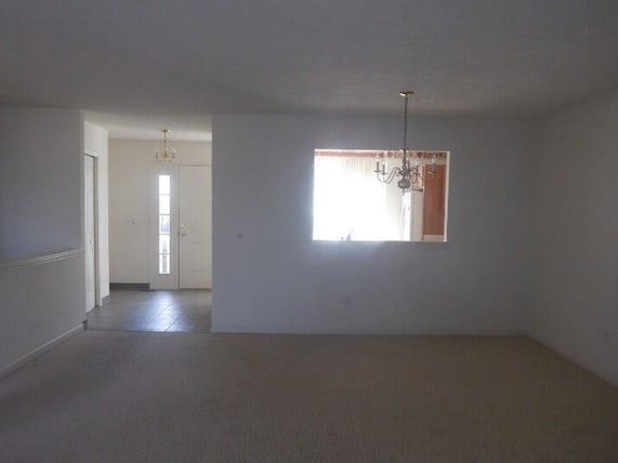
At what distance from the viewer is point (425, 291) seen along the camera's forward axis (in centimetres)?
561

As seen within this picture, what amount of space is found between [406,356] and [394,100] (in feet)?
8.50

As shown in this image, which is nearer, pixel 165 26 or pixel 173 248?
pixel 165 26

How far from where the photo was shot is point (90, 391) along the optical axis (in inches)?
152

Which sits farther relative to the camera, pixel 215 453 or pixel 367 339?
pixel 367 339

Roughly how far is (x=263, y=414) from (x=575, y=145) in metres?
4.00

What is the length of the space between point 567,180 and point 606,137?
711 millimetres

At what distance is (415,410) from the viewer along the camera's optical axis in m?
3.57

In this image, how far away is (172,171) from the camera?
811 centimetres

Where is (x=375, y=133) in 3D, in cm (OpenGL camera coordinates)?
(78, 116, -556)

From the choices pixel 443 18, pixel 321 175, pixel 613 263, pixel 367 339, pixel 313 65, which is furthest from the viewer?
pixel 321 175

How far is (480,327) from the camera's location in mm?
5648

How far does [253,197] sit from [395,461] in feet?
11.3

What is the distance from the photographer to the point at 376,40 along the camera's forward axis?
2898 millimetres

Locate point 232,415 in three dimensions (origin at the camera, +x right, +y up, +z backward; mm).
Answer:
(-564, -1355, -3449)

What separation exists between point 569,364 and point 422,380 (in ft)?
5.46

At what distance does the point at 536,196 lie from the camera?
555 cm

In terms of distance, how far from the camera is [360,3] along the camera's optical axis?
2381 mm

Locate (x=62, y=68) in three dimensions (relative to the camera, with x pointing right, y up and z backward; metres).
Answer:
(-1.93, 1.27, -3.68)

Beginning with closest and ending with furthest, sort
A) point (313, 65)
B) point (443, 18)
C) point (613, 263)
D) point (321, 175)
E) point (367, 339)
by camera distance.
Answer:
point (443, 18)
point (313, 65)
point (613, 263)
point (367, 339)
point (321, 175)

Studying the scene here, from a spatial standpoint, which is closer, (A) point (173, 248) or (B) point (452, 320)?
(B) point (452, 320)

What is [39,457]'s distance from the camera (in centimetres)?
287

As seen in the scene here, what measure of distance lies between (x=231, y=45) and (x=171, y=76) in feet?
3.19
